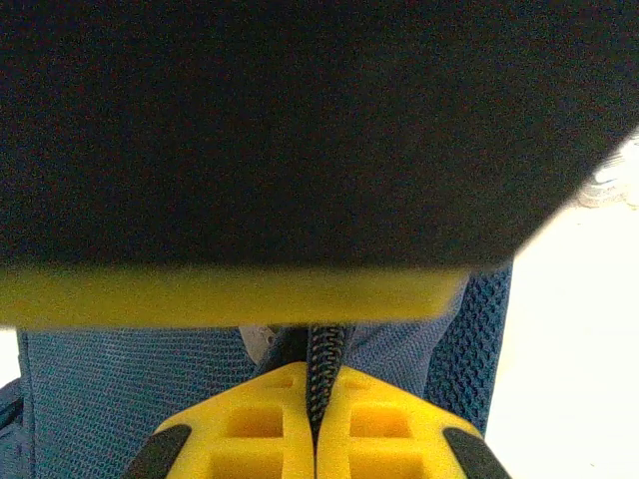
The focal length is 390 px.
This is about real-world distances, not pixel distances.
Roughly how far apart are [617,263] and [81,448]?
0.781 ft

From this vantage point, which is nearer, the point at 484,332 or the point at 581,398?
the point at 484,332

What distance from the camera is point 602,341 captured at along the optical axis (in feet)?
0.531

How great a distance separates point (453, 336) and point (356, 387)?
0.067m

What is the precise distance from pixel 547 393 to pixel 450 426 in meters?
0.124

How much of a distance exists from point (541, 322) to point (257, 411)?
0.502 feet

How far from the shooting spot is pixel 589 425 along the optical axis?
0.487 ft

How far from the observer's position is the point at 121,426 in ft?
0.461

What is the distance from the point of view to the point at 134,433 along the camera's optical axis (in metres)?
0.136

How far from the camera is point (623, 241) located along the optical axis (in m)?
0.181

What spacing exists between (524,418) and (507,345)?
0.100 feet

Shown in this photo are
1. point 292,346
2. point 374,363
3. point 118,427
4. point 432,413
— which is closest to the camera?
point 432,413

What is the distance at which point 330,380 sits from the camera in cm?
7.5

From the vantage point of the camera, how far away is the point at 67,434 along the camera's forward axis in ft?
0.504

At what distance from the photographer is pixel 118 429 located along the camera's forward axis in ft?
0.461

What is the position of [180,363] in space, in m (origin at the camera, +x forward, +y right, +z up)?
(0.137, -0.047, -0.042)

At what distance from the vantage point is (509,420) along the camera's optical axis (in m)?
0.159

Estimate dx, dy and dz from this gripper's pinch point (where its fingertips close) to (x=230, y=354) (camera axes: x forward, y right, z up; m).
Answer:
(0.034, -0.028, -0.002)

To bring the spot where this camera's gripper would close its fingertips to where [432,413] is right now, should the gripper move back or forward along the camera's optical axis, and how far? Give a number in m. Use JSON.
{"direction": "back", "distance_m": 0.026}

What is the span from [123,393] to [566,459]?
168 mm

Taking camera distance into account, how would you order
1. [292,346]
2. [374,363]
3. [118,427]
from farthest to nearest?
[118,427] → [374,363] → [292,346]

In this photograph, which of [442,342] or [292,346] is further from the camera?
[442,342]

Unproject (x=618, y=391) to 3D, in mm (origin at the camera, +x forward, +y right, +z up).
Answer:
(151, 119, -58)

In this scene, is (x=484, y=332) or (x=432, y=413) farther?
(x=484, y=332)

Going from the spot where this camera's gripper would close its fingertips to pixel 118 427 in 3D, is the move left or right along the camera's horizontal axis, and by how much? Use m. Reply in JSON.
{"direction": "left", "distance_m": 0.071}

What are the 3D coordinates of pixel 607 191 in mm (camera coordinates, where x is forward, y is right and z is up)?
(190, 144, 25)

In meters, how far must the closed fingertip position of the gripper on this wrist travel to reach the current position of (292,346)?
0.011
